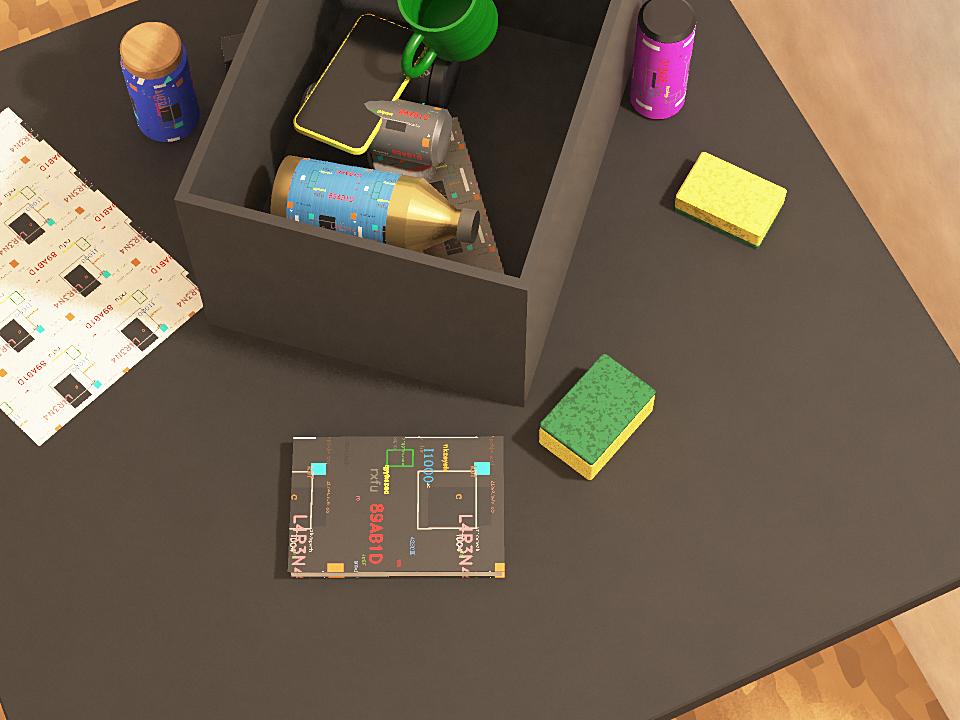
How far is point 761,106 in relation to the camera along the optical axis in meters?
1.95

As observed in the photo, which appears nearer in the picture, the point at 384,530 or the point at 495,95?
the point at 384,530

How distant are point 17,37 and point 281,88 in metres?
1.21

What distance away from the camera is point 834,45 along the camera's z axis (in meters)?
2.02

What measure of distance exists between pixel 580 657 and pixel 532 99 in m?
0.56

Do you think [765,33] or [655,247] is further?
[765,33]

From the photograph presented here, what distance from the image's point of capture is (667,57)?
1.85m

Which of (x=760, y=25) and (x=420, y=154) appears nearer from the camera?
(x=420, y=154)

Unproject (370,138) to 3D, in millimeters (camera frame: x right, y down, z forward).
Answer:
(-98, -199, 1822)

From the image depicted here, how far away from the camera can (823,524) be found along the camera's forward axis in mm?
1760

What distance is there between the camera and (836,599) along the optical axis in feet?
5.67

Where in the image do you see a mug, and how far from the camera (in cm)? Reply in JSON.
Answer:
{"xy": [447, 30], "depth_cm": 179.5}

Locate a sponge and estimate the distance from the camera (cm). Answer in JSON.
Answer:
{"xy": [729, 200], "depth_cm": 187.3}

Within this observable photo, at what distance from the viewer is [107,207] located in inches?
75.03

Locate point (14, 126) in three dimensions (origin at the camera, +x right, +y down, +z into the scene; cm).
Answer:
(-44.7, -22.4, 194.7)

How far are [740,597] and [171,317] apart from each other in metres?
0.57

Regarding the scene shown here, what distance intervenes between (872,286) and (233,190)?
589mm

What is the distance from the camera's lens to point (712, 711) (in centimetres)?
248.3

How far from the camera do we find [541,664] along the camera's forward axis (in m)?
1.71
